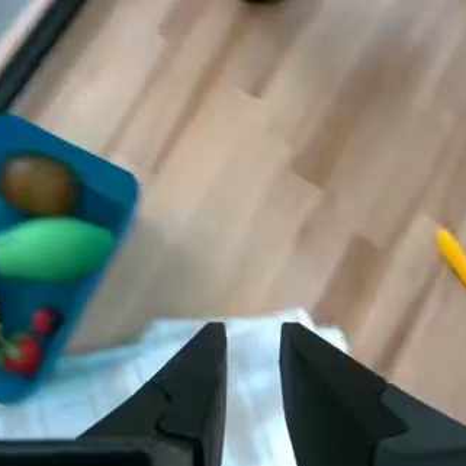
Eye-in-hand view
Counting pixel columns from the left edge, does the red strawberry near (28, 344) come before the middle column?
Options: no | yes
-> yes
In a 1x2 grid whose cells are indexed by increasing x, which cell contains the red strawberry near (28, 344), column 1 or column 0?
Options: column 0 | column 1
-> column 0
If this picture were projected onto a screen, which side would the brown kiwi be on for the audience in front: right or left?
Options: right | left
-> left
